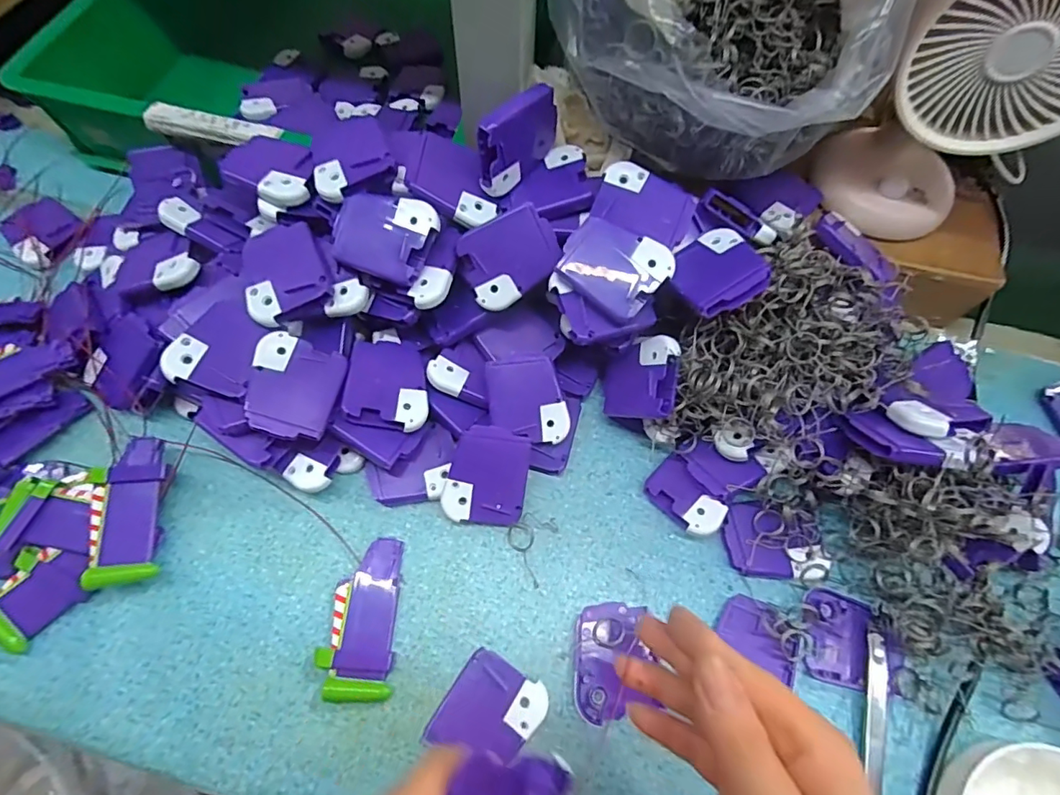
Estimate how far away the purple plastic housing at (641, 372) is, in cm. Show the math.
Edges: (642, 337), (642, 420)
Real size ≈ 5.5 cm
Size in the image = 420 − 337 = 83 px
Focal length ≈ 510 px
Depth = focal length × real size ÷ size in the image = 510 × 5.5 ÷ 83 = 33.8 cm
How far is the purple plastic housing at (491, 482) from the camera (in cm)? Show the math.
Edges: (485, 425), (485, 525)
Real size ≈ 6.5 cm
Size in the image = 525 − 425 = 100 px
Depth = focal length × real size ÷ size in the image = 510 × 6.5 ÷ 100 = 33.1 cm
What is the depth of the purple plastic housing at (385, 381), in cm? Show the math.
Edges: (384, 341), (384, 427)
Real size ≈ 5.7 cm
Size in the image = 427 − 341 = 86 px
Depth = focal length × real size ÷ size in the image = 510 × 5.7 ÷ 86 = 33.8 cm
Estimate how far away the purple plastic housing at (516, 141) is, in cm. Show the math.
Edges: (555, 106), (480, 184)
Real size ≈ 6.8 cm
Size in the image = √((555 − 480)² + (184 − 106)²) = 108 px
Depth = focal length × real size ÷ size in the image = 510 × 6.8 ÷ 108 = 32.1 cm
